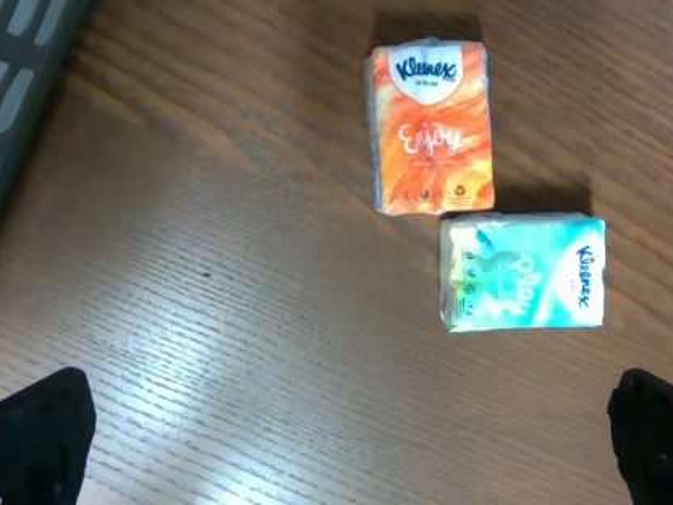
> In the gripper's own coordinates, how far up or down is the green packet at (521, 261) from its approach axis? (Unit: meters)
Move 0.050 meters down.
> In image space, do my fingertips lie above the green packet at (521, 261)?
No.
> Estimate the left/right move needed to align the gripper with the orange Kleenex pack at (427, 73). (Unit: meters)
I'd say 0.036 meters right.
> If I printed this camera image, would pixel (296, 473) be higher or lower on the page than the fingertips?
Pixel (296, 473) is lower in the camera image.
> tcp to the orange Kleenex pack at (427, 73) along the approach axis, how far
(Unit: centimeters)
Approx. 16.2 centimeters.
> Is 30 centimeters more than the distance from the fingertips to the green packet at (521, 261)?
Yes
